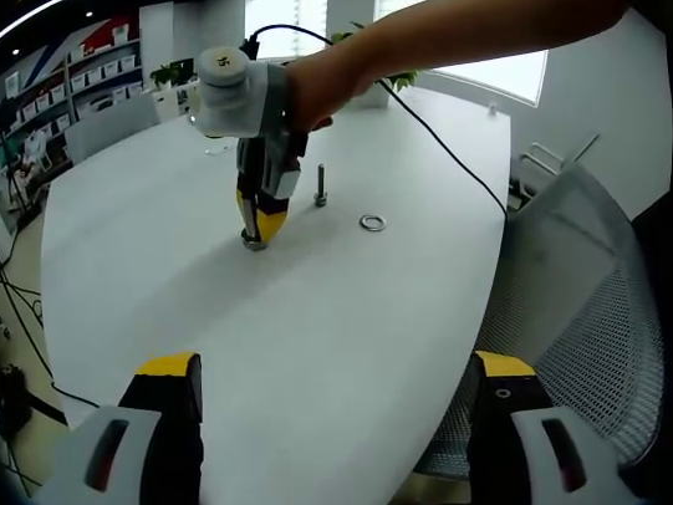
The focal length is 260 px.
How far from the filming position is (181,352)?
0.191 m

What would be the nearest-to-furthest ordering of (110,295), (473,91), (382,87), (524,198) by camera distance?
1. (110,295)
2. (382,87)
3. (524,198)
4. (473,91)

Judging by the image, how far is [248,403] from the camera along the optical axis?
0.169 meters

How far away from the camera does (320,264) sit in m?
0.284

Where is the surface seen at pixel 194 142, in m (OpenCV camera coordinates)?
(-0.369, -0.286, 0.573)

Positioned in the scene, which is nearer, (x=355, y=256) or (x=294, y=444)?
(x=294, y=444)

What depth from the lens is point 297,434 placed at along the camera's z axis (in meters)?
0.156

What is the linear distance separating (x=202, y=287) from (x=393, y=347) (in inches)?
7.73

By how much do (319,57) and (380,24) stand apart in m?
0.063

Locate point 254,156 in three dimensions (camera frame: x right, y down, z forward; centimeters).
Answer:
(-8.6, -10.1, 25.5)

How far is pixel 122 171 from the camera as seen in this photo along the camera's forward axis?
46.3 cm

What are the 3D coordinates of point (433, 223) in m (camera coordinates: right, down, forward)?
(0.138, -0.041, 0.356)

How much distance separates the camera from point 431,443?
15.2 cm

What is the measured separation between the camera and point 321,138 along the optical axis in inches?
23.36

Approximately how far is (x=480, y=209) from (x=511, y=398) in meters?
0.401

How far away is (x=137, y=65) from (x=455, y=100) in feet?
13.692

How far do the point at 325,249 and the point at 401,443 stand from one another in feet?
0.708

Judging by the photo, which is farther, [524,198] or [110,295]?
[524,198]

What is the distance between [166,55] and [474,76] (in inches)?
166.50

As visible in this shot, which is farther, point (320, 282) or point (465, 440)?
point (320, 282)

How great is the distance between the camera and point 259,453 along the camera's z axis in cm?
14.1

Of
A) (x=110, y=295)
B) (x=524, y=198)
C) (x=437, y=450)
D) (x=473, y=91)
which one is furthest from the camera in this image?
(x=473, y=91)

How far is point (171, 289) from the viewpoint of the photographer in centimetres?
24.0
